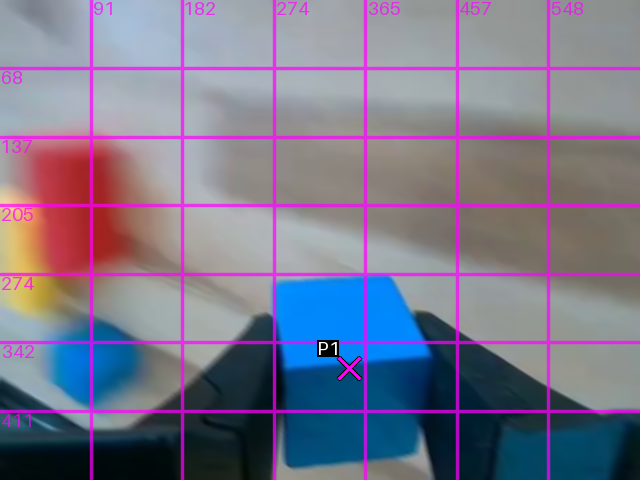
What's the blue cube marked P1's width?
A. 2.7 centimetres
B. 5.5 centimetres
A.
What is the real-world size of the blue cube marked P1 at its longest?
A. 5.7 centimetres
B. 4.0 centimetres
B.
